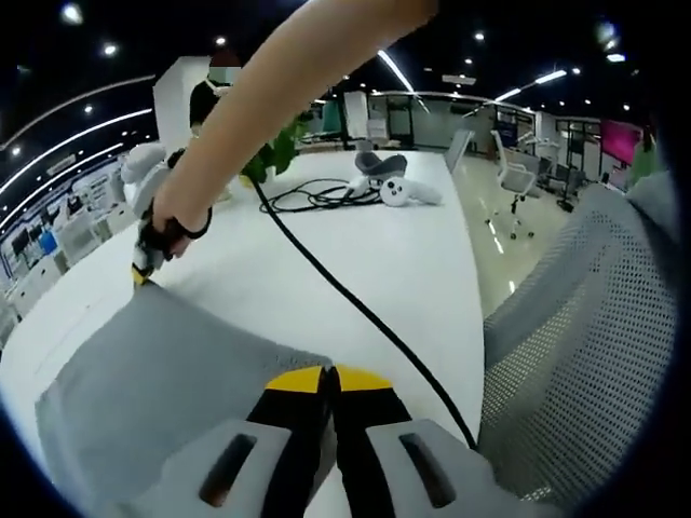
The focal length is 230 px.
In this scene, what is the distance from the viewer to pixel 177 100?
202.6 cm

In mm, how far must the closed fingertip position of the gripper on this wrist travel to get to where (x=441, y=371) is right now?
101

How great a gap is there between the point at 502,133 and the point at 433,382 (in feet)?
24.25

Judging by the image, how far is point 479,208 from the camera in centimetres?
266.5

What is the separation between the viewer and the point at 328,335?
20.4cm

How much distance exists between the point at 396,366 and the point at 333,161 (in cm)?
112.7

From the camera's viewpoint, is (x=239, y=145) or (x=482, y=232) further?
(x=482, y=232)

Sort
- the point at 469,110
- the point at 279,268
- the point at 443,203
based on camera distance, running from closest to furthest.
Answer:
the point at 279,268 < the point at 443,203 < the point at 469,110

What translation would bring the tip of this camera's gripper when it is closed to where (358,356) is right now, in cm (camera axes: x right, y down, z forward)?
(2.0, 3.0, 5.8)

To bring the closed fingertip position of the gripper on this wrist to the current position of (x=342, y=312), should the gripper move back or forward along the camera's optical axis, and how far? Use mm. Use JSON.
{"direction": "forward", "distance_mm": 104}

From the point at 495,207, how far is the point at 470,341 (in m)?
3.36

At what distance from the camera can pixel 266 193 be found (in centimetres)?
65.9

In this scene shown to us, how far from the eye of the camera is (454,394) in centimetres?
13.9

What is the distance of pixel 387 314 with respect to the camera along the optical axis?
221 mm

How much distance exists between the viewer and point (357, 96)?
5510 millimetres

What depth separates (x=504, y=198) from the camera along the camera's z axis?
2.93 meters

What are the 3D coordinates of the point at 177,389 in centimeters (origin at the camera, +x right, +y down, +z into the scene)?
(-14.1, 11.1, 14.0)

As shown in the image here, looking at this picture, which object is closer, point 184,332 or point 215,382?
point 215,382

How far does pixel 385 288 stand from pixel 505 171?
2229mm

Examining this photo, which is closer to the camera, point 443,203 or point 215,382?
point 215,382

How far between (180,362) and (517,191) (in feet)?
8.32

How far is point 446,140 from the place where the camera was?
5279mm

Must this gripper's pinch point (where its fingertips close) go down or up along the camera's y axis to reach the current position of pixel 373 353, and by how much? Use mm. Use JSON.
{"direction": "down", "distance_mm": 27}

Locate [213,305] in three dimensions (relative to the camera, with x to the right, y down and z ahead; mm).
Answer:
(-152, 53, 245)

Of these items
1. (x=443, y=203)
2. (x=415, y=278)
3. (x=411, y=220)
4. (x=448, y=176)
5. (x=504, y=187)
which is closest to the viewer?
(x=415, y=278)

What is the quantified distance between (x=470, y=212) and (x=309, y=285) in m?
2.98

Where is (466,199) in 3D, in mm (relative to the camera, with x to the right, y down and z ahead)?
(1944, -959, 2986)
